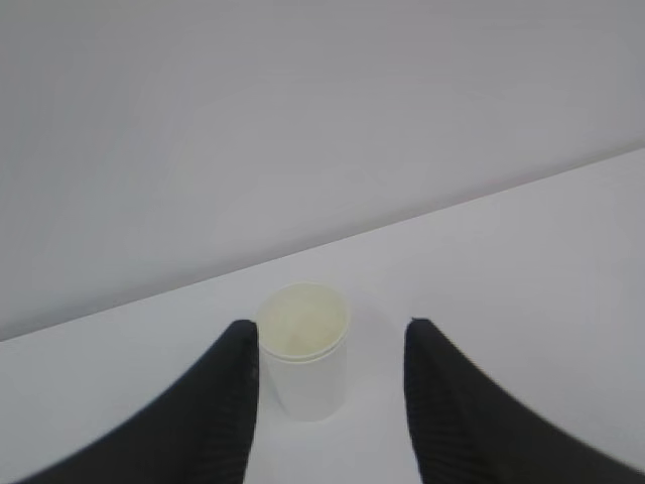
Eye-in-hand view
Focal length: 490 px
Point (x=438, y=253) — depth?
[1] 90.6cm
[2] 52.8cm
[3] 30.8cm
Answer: [2] 52.8cm
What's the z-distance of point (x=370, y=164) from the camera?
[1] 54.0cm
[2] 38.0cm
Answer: [1] 54.0cm
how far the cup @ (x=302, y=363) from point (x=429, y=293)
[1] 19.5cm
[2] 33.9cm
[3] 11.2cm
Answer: [1] 19.5cm
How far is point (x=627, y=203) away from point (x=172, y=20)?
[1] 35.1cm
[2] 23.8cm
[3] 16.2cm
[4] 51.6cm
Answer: [4] 51.6cm
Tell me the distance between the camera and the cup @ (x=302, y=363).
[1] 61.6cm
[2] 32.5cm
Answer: [2] 32.5cm
